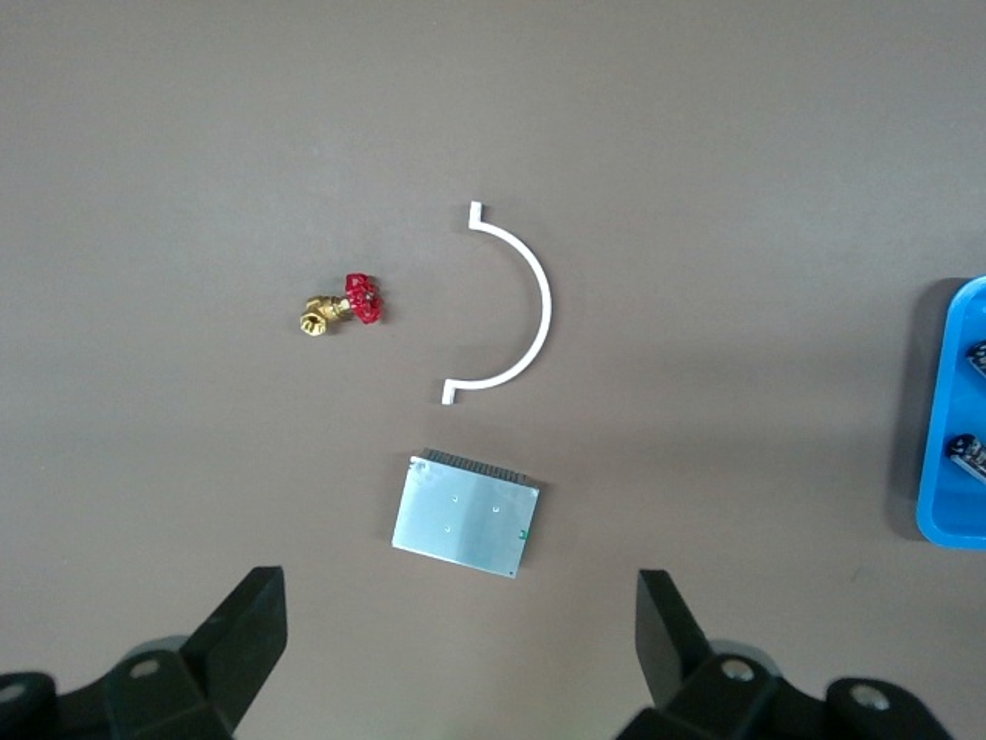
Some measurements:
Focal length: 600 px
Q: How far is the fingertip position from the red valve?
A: 44.0 centimetres
